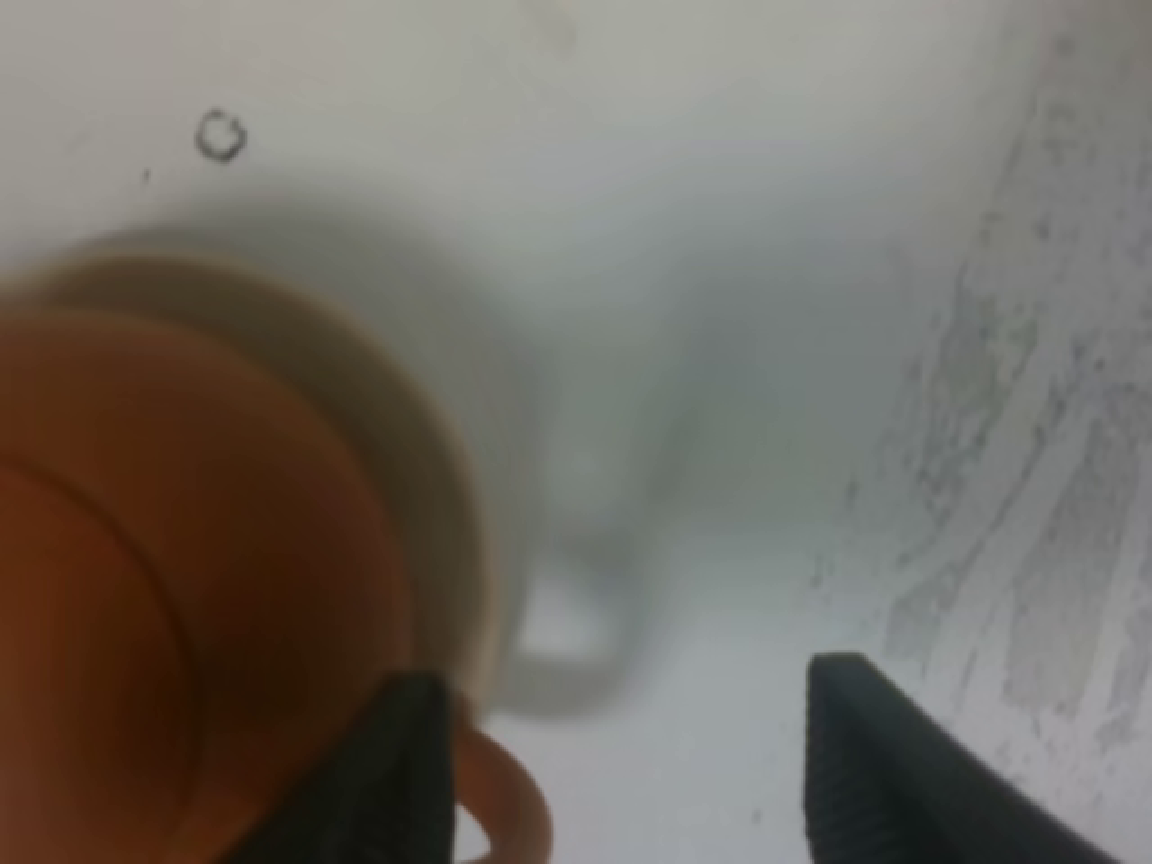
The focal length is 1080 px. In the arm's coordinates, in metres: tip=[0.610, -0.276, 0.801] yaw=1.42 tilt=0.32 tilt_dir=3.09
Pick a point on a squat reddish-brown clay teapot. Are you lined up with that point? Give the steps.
Squat reddish-brown clay teapot: at (200, 596)
Where the gripper would land: (611, 602)
Error right in the image ≈ -0.046 m
Error up in the image ≈ 0.012 m
Image right, in the arm's axes = (cos(yaw), sin(yaw)) = (cos(1.42), sin(1.42)) = (0.150, 0.989)
Image up, in the arm's axes = (-sin(yaw), cos(yaw)) = (-0.989, 0.150)
Move = error right × image right + error up × image up = -0.046 × (0.150, 0.989) + 0.012 × (-0.989, 0.150) = (-0.019, -0.044) m
New position = tip + move = (0.610, -0.276) + (-0.019, -0.044) = (0.591, -0.320) m
Length of the move = √((-0.019)² + (-0.044)²) = 0.048 m
Lined up (within 0.02 m)? 0.048 ≥ 0.02, so no
